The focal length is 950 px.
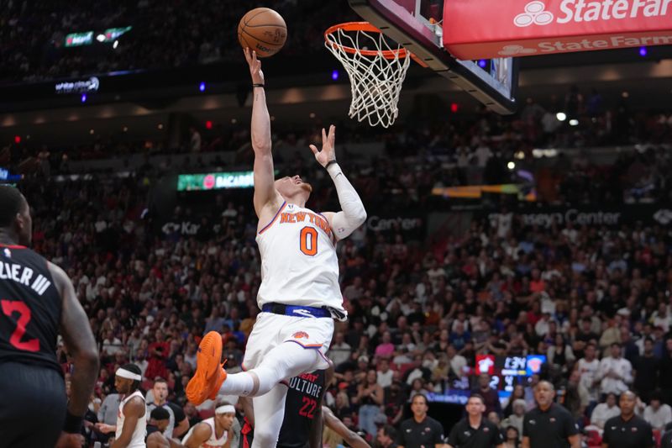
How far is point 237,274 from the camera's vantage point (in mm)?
21094

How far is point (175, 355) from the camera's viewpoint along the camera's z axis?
675 inches

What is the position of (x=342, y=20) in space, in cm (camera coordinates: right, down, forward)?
(17, -539, 2525)

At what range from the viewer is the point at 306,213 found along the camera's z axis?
6.56 m

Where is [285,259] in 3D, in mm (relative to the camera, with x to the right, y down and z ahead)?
(-335, 233, 6277)

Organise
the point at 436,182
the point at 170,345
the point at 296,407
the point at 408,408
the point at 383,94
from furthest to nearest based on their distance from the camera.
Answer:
the point at 436,182
the point at 170,345
the point at 408,408
the point at 383,94
the point at 296,407

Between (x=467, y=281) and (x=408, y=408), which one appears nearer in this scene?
(x=408, y=408)

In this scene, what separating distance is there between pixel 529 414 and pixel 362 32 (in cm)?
488

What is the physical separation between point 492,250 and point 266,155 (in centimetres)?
1322

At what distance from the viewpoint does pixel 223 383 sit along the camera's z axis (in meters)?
5.35

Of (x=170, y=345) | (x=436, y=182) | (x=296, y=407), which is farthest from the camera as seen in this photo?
(x=436, y=182)

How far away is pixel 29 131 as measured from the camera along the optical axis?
107 ft

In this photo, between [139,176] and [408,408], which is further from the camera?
[139,176]

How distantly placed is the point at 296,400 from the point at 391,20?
110 inches

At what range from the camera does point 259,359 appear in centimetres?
612

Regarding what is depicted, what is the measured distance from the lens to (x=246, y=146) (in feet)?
86.2

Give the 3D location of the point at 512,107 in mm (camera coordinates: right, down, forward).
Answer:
(1622, -1071, 8734)

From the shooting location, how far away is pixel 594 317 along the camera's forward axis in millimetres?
15492

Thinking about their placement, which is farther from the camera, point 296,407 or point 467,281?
point 467,281

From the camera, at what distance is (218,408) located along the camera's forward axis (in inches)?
392

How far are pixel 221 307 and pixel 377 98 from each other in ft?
36.4

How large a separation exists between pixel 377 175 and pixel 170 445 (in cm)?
1393

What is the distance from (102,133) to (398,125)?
1209cm
